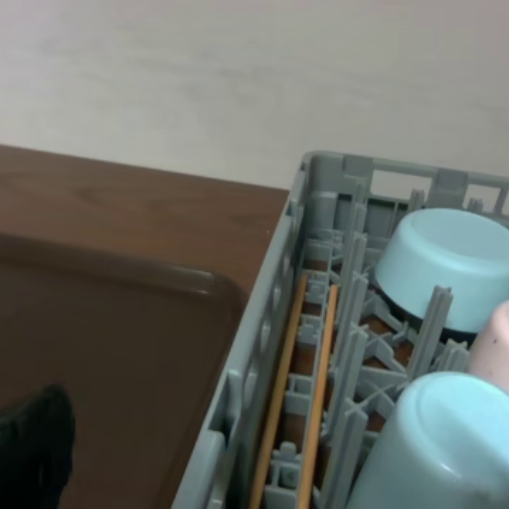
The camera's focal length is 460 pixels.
Do I correct left or right to get aligned with the light blue cup at (452,248)?
Answer: right
distance camera the light blue cup at (452,248)
Report lengths in millimetres.
Answer: roughly 325mm
